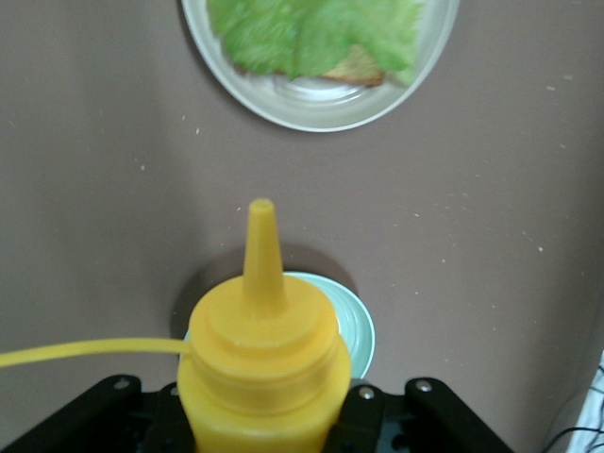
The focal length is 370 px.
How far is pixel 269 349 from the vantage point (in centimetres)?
9.6

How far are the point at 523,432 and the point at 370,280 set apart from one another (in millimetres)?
412

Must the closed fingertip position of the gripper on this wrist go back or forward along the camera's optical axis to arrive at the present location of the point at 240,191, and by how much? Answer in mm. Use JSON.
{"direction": "forward", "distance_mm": 155}

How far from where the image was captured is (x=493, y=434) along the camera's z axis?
88 millimetres

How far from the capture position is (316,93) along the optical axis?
29.2 centimetres

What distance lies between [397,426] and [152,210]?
27.1 cm

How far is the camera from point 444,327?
1.430ft

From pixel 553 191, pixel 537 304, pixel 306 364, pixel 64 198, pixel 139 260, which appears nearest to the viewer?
pixel 306 364

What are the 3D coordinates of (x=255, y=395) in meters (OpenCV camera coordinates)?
(-0.013, 0.043, 0.093)

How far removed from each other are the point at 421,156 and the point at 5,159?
1.126 feet

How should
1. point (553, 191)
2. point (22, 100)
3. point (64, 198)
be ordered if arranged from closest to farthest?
point (22, 100)
point (64, 198)
point (553, 191)

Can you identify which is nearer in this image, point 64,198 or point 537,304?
point 64,198

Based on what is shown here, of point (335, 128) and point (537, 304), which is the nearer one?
point (335, 128)

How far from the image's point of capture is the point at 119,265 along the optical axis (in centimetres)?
32.3

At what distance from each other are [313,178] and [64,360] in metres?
0.294

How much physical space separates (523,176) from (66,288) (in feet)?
1.488

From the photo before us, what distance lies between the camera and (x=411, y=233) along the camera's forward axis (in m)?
0.373

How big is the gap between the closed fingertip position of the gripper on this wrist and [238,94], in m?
0.192

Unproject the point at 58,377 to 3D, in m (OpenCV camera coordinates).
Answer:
(-0.241, 0.147, 0.354)

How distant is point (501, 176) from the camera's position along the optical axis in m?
0.370

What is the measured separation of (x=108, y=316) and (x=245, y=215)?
0.162 m

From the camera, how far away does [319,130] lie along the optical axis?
0.942 ft

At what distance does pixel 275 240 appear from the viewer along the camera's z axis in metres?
0.106

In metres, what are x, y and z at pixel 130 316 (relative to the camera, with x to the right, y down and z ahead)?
(-0.165, 0.084, 0.344)

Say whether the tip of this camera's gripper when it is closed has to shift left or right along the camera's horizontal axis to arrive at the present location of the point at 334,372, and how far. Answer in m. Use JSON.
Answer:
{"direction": "right", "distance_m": 0.019}

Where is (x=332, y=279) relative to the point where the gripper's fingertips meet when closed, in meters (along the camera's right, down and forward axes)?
(0.040, -0.007, 0.210)
